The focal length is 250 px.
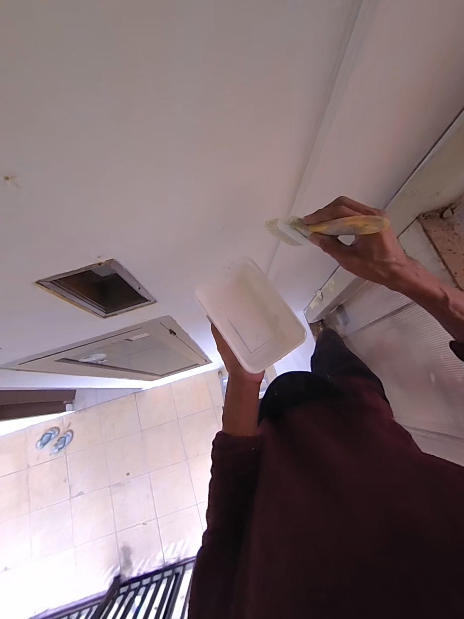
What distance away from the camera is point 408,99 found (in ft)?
1.397

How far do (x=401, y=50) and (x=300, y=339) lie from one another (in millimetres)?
469

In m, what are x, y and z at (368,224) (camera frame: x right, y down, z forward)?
(0.140, -0.087, 0.259)

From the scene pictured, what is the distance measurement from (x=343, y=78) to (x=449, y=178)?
306 millimetres

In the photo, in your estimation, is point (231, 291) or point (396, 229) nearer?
point (231, 291)

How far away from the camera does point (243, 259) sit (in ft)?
1.393

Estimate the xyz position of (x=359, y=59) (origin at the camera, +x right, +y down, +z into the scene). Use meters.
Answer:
(0.135, -0.265, 0.266)

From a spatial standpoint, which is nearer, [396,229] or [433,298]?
[433,298]

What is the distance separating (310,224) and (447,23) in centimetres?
33.0

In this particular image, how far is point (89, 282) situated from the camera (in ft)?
2.213

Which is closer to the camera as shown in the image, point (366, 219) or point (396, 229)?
point (366, 219)

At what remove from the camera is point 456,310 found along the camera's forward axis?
0.302 m

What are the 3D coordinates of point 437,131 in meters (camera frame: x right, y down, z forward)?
(0.355, -0.308, 0.435)

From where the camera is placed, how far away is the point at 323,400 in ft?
1.631

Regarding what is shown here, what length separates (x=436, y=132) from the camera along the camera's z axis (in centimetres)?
43.7

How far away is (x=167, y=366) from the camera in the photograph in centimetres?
215.0

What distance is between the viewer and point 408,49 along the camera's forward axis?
379 mm

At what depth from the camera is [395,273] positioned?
307 mm

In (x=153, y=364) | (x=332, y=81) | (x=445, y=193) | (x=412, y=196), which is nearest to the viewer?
(x=332, y=81)

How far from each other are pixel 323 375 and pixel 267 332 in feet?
0.677

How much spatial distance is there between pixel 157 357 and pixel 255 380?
1823 mm

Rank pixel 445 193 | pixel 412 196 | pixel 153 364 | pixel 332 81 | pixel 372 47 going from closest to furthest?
pixel 332 81
pixel 372 47
pixel 445 193
pixel 412 196
pixel 153 364

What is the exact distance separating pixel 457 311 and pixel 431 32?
39.6 cm
